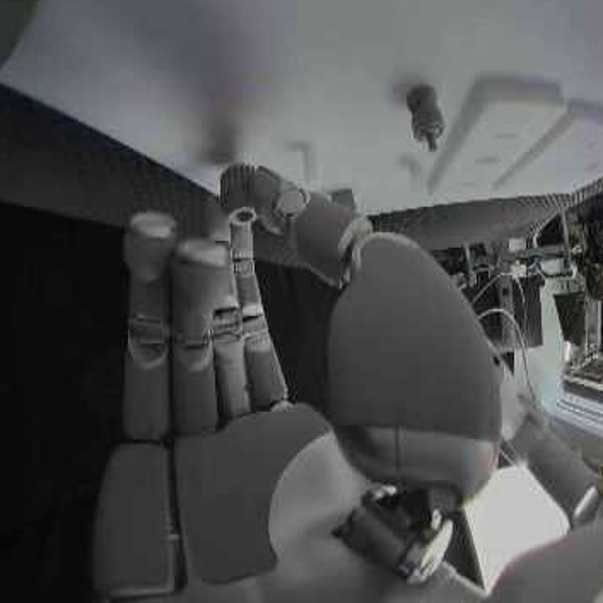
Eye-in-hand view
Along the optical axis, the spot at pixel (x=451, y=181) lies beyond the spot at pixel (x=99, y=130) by 3.0 inches.
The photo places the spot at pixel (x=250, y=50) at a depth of 2.1 inches.
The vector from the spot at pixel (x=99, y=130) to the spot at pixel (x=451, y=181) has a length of 8.6 inches.
